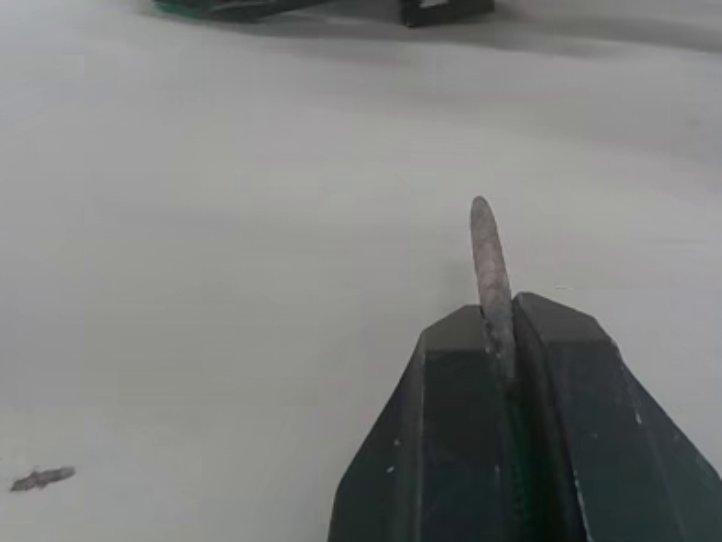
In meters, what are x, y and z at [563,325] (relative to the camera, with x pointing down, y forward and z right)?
(0.006, 0.081, 0.023)

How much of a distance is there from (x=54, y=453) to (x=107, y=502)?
1.3cm

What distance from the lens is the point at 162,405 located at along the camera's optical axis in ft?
0.383

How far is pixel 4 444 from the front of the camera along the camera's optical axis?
11.3 cm

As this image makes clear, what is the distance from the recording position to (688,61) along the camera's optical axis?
205mm

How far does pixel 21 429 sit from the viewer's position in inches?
4.51

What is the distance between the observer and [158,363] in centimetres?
12.3

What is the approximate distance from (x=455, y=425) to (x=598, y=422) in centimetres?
1.3

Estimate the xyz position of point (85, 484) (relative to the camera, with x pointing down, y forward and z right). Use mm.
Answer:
(30, 107, -39)

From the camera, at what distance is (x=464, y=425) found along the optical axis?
0.218 feet

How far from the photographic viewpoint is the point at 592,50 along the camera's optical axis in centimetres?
20.6

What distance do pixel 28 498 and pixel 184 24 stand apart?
5.83 inches

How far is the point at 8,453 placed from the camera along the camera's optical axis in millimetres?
112

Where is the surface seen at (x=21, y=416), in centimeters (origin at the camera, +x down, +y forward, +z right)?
(2.2, 11.6, -5.2)

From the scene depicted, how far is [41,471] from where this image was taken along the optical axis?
0.109m
